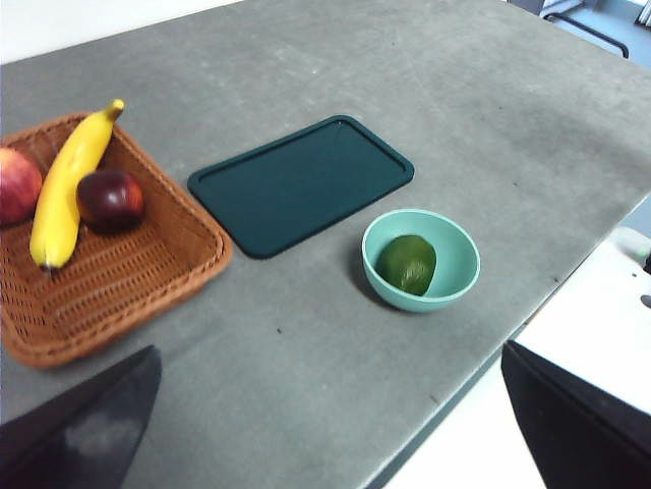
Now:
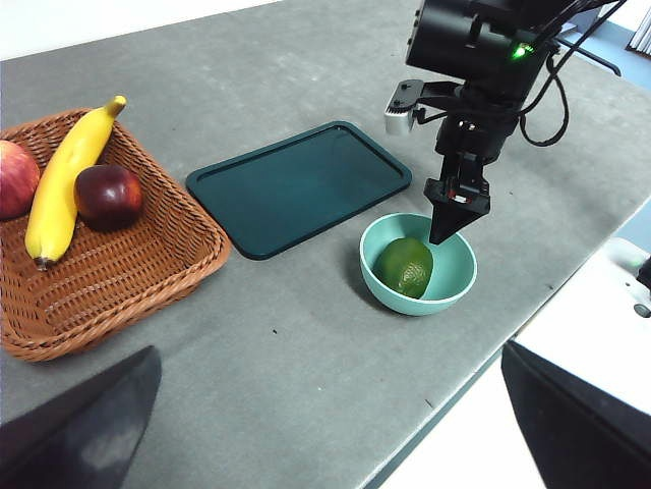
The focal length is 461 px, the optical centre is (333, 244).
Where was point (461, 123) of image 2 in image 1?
moved
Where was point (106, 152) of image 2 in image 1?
[106, 156]
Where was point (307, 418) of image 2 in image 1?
[313, 417]
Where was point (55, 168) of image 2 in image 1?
[56, 175]
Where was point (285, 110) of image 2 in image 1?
[285, 105]
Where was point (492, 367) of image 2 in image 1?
[497, 361]
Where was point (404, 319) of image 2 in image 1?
[408, 316]
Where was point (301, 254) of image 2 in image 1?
[304, 252]
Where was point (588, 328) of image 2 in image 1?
[594, 320]
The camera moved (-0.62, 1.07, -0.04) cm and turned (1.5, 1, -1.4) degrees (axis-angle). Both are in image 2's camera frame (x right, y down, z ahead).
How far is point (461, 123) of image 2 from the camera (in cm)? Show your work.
Match in image 1: it moved, so can't triangulate
Depth ≈ 42.3 cm
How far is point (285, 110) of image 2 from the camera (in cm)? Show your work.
Match in image 1: (285, 105)
Lens distortion: small
Corrected for the turn = (285, 105) rotated by (-1.5, -1, 1.4) degrees = (280, 117)
Shift in y = 117 − 110 = 7 px, too small to triangulate
Depth ≈ 70.6 cm
